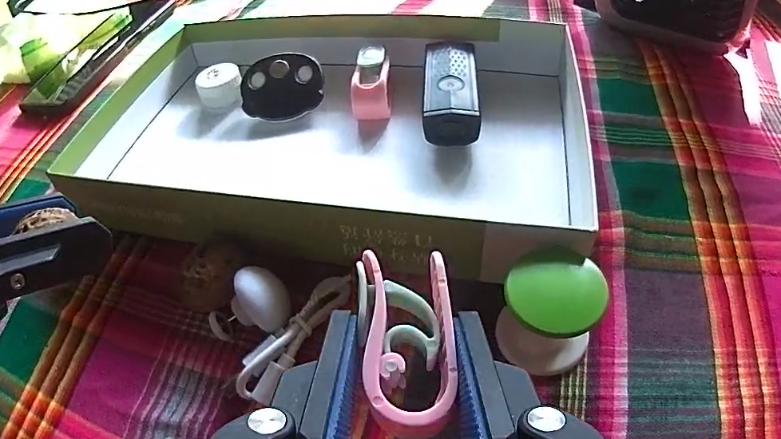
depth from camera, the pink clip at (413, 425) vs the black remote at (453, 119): closer
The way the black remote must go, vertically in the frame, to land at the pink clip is down.
